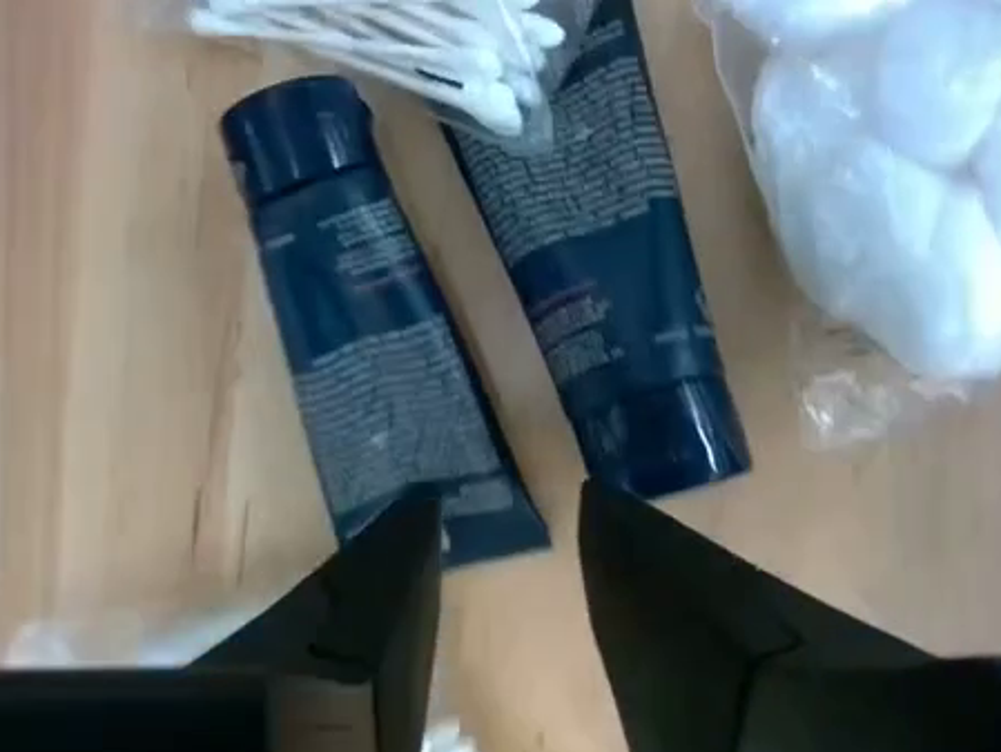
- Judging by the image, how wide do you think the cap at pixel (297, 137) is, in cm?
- Roughly 1.8 cm.
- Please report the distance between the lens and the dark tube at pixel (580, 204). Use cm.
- Roughly 13.1 cm.
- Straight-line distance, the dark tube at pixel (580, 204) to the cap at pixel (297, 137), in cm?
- Roughly 5.3 cm.
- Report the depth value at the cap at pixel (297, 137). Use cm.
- Roughly 13.2 cm.
